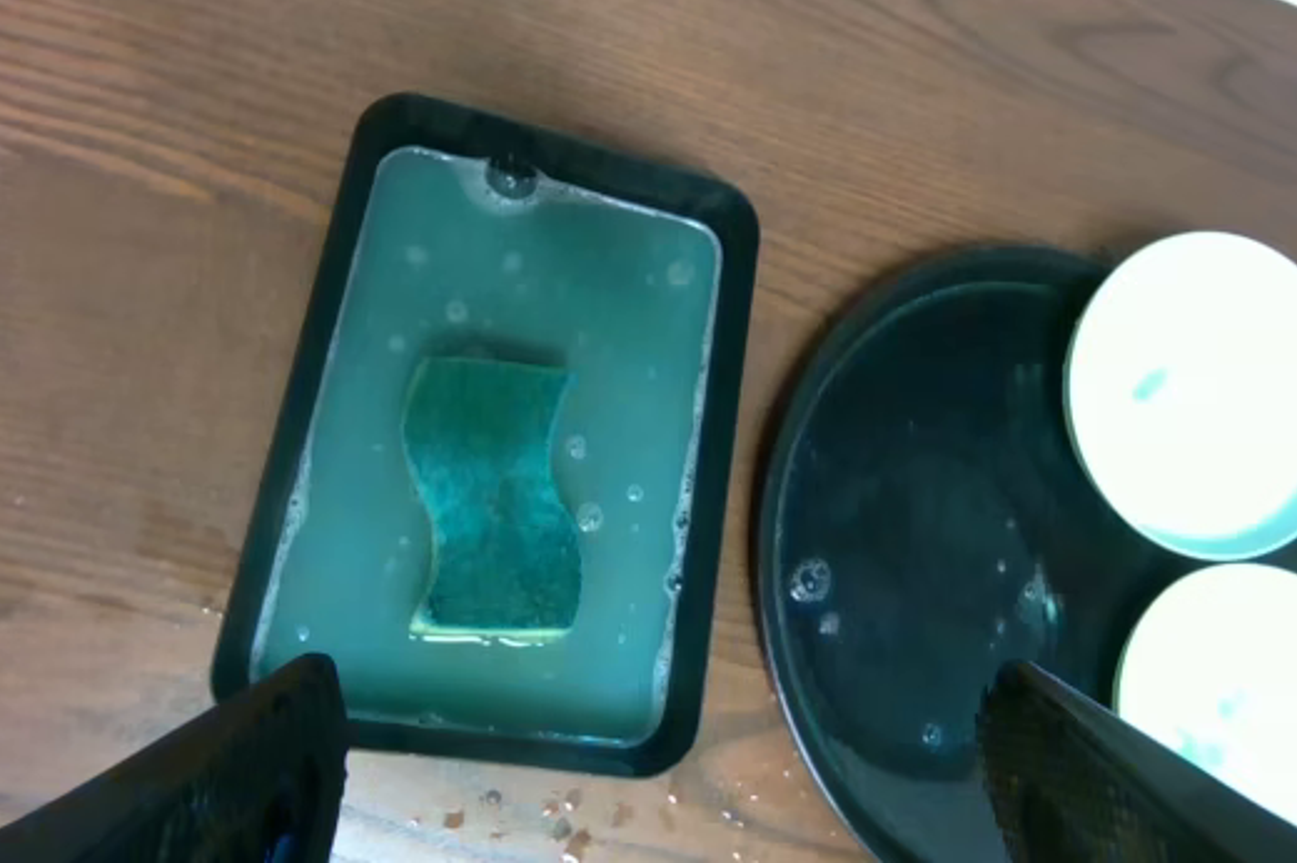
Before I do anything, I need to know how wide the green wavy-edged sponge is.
Just about 2.3 in.
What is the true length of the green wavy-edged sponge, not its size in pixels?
Approximately 4.6 in.
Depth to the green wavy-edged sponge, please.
It's about 13.6 in away.
